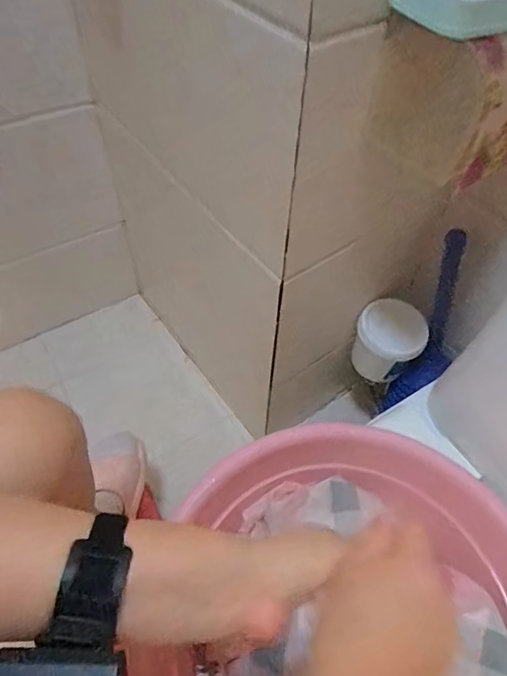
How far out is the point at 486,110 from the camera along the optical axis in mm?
413

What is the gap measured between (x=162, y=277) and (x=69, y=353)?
30.6 cm

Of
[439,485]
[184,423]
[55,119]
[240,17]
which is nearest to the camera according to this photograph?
[240,17]

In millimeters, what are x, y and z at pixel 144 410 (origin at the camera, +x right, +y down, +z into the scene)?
(-262, 174, 1160)

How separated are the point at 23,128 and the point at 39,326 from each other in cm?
52.4

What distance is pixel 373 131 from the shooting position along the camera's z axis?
54.6cm

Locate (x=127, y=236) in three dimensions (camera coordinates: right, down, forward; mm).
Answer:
(-319, -255, 1193)

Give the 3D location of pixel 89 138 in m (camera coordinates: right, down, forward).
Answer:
(-0.337, -0.411, 0.971)

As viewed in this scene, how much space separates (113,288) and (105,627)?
1081 millimetres

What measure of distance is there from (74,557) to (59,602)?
0.024 metres

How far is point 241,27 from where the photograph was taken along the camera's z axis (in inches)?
18.10

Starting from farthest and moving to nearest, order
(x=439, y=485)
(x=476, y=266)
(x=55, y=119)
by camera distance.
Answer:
(x=55, y=119) → (x=476, y=266) → (x=439, y=485)

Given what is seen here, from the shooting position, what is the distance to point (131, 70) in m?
0.811

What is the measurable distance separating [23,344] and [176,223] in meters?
0.523

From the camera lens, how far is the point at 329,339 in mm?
926

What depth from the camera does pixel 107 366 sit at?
1195 millimetres

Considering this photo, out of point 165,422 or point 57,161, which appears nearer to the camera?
point 57,161

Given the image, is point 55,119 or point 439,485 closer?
point 439,485

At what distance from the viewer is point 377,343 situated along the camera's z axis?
0.855 metres

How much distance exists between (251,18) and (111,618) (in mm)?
494

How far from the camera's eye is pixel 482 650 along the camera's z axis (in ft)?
1.291

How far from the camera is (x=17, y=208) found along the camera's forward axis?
1.007 m

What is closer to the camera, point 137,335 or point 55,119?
point 55,119
